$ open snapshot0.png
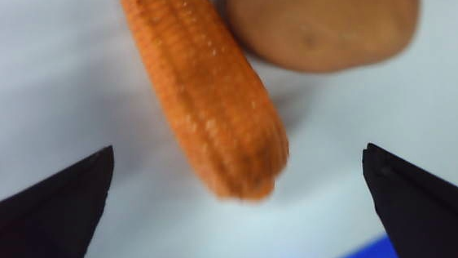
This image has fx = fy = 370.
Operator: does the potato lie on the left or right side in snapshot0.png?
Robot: Right
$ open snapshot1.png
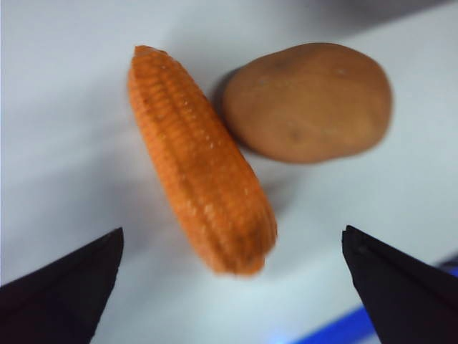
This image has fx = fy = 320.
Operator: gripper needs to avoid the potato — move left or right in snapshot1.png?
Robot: Left
